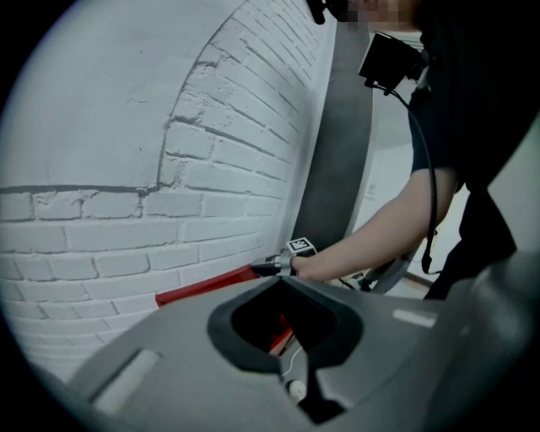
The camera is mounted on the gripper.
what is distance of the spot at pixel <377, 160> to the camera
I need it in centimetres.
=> ~217.0 centimetres
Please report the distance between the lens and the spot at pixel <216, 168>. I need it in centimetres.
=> ~25.3 centimetres
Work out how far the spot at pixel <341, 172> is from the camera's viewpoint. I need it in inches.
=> ~15.7 inches
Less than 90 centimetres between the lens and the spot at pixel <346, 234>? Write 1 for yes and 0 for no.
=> 1
